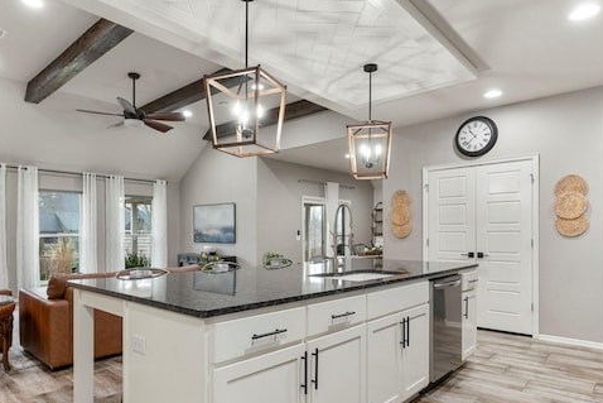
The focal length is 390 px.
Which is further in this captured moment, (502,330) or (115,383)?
(502,330)

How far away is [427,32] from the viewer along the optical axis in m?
3.01

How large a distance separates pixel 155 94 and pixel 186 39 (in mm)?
2851

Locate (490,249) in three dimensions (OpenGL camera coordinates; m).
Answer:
(2.35, -0.61, -4.95)

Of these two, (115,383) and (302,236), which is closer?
(115,383)

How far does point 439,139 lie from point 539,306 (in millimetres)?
2397

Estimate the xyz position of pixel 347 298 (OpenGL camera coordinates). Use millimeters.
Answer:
(246, -527, -2087)

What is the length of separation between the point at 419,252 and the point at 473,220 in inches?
33.2

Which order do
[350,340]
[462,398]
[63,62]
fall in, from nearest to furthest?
[350,340] → [462,398] → [63,62]

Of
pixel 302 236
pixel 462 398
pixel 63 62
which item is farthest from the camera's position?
pixel 302 236

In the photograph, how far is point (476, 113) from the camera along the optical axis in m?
5.15

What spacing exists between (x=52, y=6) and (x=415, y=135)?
446 centimetres

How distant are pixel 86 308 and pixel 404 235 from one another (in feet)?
14.5

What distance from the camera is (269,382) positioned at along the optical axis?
64.3 inches

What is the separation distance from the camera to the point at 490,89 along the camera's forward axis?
4.42 m

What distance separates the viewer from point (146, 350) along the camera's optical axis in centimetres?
165

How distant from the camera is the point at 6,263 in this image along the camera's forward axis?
20.0 ft

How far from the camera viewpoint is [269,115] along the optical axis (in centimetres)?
649

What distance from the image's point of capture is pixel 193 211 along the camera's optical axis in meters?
8.35

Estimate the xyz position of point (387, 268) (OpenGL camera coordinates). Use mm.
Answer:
(696, -548, -3166)

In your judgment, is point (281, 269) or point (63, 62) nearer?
point (281, 269)

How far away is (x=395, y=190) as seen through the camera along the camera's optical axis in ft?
19.1

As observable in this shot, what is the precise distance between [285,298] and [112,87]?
16.3ft
